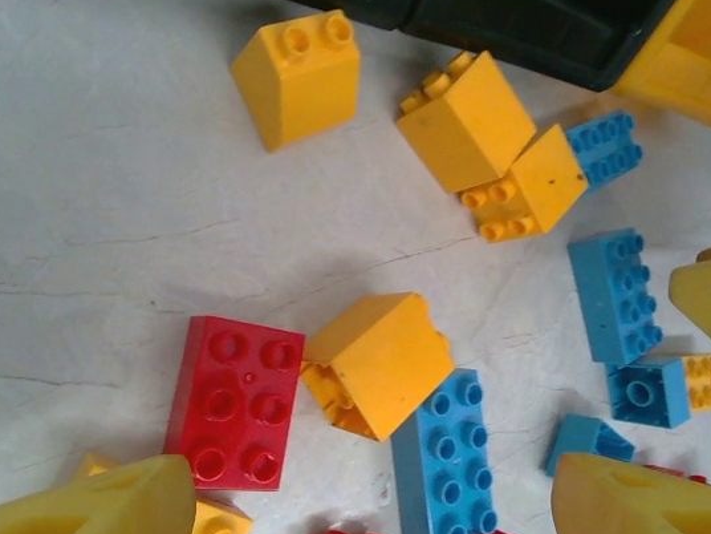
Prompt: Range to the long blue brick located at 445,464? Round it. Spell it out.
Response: Seven inches.

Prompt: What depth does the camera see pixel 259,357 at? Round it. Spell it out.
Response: Six inches.

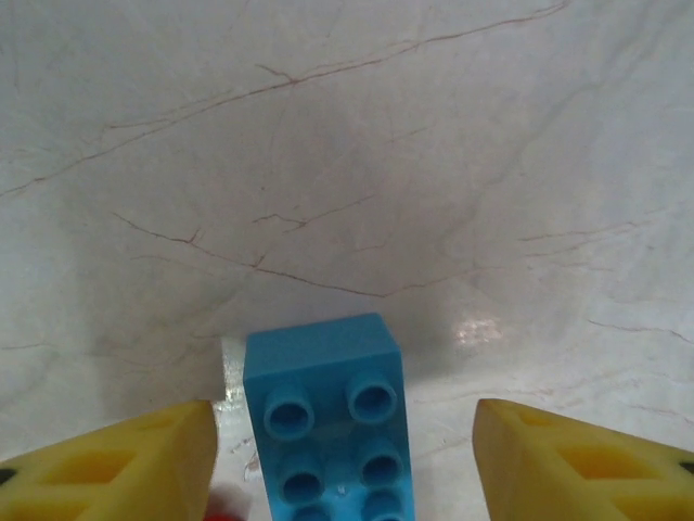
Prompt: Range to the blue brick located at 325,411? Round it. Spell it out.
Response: Three inches.

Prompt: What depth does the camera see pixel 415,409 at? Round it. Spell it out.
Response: Four inches.

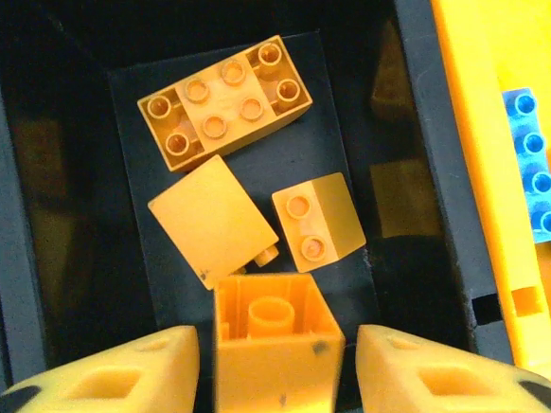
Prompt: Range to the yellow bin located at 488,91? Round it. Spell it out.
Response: Four inches.

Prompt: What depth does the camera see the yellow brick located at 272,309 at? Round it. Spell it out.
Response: Four inches.

